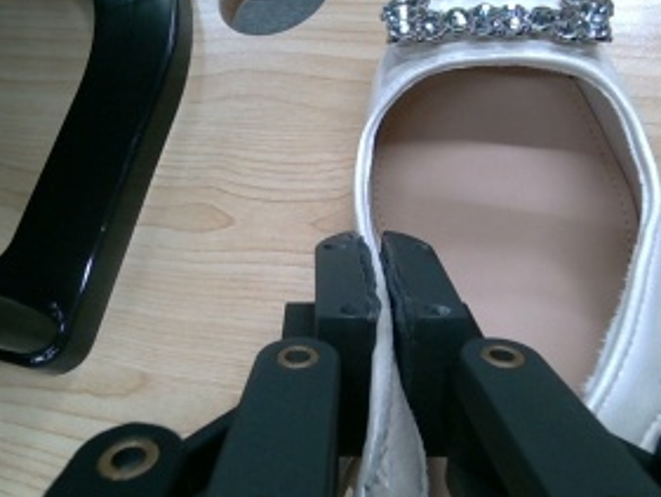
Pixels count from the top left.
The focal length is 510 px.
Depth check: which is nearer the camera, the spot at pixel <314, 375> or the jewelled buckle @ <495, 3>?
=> The spot at pixel <314, 375>
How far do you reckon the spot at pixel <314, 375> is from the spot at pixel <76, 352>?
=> 12.6 centimetres
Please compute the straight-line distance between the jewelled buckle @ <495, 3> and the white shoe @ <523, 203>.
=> 5.7 centimetres
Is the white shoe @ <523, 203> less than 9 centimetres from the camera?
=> Nope
